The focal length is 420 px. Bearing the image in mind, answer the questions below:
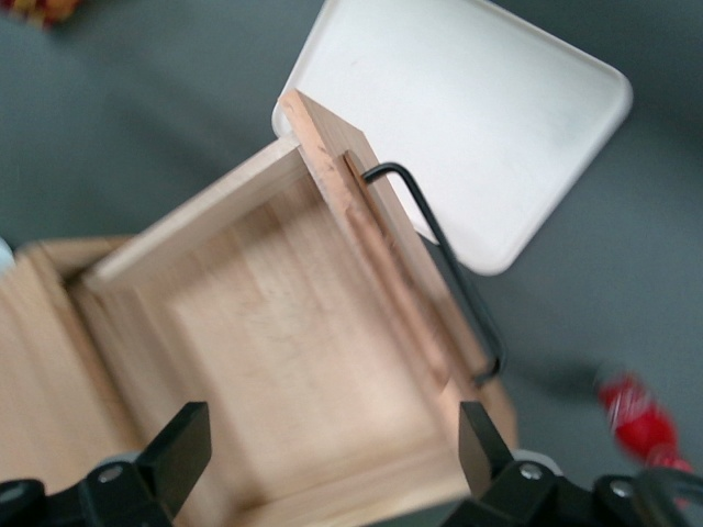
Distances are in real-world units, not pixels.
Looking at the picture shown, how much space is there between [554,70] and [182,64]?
516mm

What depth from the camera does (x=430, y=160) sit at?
0.54 metres

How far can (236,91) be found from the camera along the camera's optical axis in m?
0.61

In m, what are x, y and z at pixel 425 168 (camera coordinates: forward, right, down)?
(0.543, 0.089, -0.123)

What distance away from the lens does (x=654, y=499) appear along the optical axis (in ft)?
0.28

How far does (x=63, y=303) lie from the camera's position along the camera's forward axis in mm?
340

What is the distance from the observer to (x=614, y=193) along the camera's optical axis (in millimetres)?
480

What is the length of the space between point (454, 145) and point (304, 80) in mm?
223

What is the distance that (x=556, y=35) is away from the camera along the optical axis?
475 millimetres

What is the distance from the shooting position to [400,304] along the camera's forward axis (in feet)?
0.77

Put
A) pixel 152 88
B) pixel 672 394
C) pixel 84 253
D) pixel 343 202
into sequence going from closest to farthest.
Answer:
pixel 343 202
pixel 84 253
pixel 672 394
pixel 152 88

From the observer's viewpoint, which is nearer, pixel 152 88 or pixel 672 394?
pixel 672 394

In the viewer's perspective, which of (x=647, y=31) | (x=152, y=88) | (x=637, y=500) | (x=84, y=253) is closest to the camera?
(x=637, y=500)

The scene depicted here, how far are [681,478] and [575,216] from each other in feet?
1.47

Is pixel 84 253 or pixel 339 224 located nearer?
pixel 339 224

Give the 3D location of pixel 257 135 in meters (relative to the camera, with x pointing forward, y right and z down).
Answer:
(0.611, -0.143, -0.186)

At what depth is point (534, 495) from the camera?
0.290ft

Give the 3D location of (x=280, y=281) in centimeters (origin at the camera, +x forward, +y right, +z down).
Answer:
(36.0, -6.4, 1.5)

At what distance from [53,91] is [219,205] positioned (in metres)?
0.63

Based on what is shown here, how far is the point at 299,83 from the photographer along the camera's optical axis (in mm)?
577

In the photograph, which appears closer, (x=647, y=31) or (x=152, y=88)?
(x=647, y=31)

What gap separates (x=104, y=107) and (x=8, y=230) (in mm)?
342

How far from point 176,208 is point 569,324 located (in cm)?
59.5
